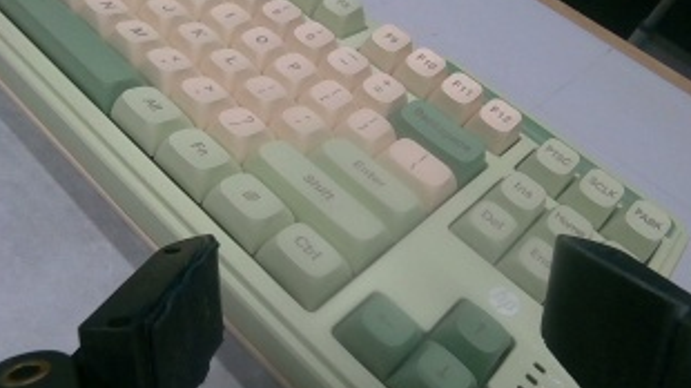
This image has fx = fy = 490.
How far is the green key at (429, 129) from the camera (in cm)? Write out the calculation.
Physical span ≈ 3.7 cm
Opposite edges: (402, 107), (479, 170)
Apparent span = √((479 - 402)² + (170 - 107)²) = 99 px
Depth = focal length · physical span / apparent span = 490 · 3.7 / 99 = 18.3 cm
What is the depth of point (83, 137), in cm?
15.0
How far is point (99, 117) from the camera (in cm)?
15.3
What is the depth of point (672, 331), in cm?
6.7
